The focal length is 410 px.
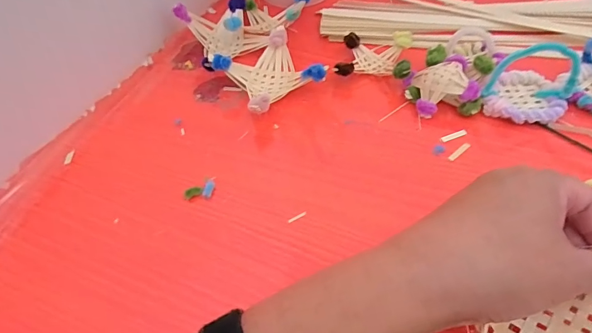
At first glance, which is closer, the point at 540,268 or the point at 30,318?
the point at 540,268

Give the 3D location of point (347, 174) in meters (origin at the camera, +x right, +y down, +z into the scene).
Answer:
(0.041, 0.006, 0.330)

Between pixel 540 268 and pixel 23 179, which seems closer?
pixel 540 268

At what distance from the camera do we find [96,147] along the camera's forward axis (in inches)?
14.48

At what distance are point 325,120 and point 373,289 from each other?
0.226 metres

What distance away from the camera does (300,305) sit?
0.170m

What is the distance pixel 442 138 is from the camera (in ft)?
1.139

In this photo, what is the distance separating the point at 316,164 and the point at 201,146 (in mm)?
102

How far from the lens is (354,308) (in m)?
0.164

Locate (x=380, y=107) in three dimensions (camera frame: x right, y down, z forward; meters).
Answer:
(0.078, -0.054, 0.379)

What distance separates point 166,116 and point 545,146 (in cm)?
33.1

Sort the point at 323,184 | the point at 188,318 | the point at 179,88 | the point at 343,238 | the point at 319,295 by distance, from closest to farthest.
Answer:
the point at 319,295
the point at 188,318
the point at 343,238
the point at 323,184
the point at 179,88

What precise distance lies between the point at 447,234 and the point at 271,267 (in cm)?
13.8

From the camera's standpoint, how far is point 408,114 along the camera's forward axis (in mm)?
369

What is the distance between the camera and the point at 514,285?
0.166m

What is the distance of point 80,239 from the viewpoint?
0.310m

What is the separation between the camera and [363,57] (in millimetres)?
424

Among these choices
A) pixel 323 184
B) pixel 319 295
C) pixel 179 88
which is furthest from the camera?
pixel 179 88

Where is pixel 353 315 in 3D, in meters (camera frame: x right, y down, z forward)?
(0.023, 0.059, 0.164)

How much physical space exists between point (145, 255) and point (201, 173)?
0.079 metres

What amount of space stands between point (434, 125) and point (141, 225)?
255 mm

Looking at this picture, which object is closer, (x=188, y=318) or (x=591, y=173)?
(x=188, y=318)

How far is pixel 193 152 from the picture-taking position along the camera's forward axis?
1.160ft
